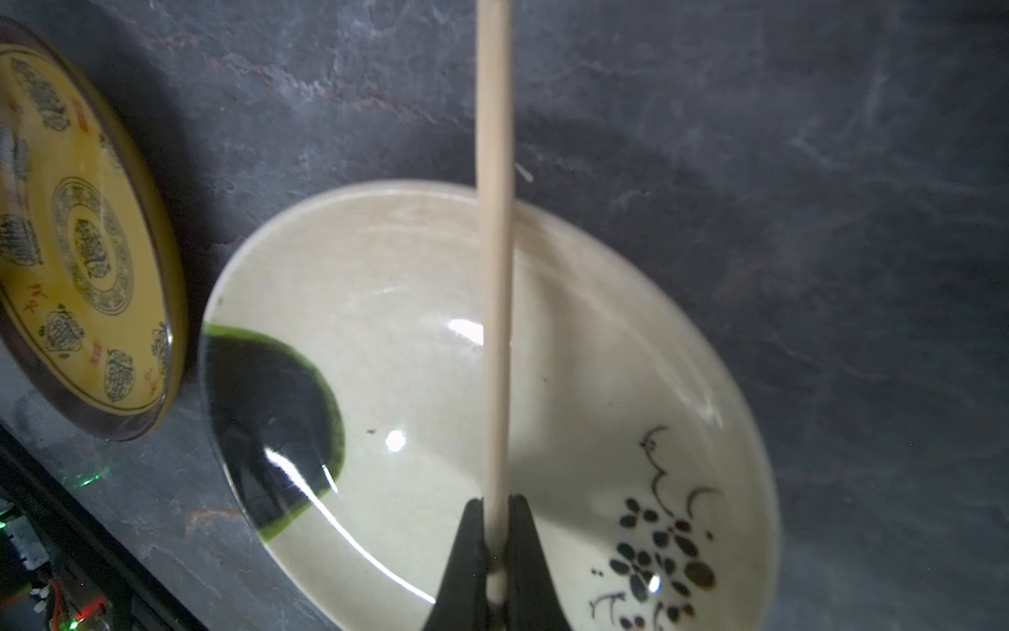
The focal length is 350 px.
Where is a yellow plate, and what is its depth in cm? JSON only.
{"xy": [92, 296], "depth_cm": 16.1}
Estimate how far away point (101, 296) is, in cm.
15.8
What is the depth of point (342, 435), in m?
0.12
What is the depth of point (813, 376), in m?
0.07
